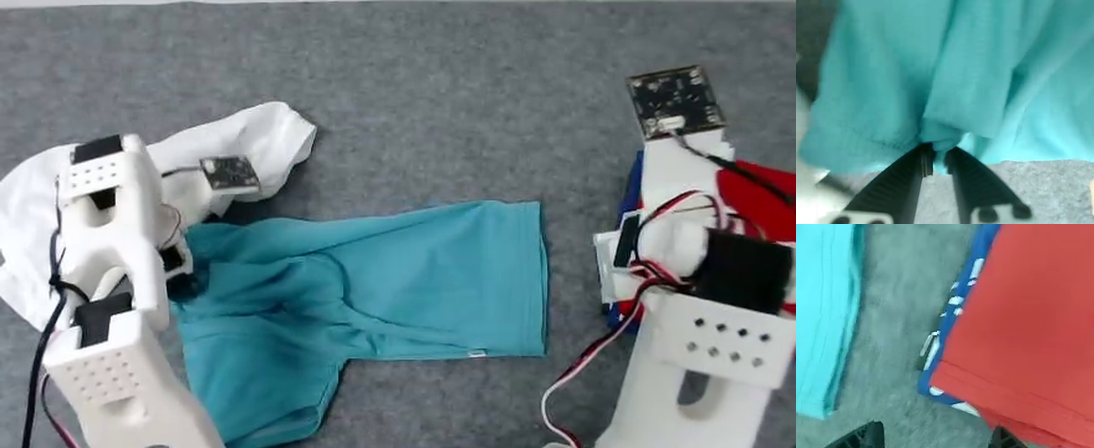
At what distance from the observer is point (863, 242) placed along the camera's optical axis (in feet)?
0.887

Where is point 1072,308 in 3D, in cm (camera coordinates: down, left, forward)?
(-1.7, -7.8, 25.4)

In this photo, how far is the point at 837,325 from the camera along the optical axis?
259mm

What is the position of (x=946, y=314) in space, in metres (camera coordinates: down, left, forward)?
(-0.014, -0.001, 0.267)

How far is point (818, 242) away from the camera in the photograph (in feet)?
0.846

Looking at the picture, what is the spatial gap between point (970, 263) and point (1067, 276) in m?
0.060

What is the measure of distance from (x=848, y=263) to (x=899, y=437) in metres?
0.124

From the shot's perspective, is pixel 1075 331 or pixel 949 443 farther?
pixel 949 443

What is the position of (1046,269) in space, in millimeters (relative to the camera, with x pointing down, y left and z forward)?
(-40, -61, 252)

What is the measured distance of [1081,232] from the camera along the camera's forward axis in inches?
10.07

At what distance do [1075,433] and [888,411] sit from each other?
12.3 cm

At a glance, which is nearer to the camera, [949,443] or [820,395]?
[820,395]

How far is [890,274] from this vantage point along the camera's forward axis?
0.277m

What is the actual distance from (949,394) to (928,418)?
45mm

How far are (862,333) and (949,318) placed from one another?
6.1 centimetres

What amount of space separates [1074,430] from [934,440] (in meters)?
0.094

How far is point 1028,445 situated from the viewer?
29.5 centimetres

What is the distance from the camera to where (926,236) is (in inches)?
11.17

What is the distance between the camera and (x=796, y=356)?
0.859 ft

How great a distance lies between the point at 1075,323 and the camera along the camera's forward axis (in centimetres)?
25.3

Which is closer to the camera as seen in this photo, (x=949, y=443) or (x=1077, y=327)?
(x=1077, y=327)
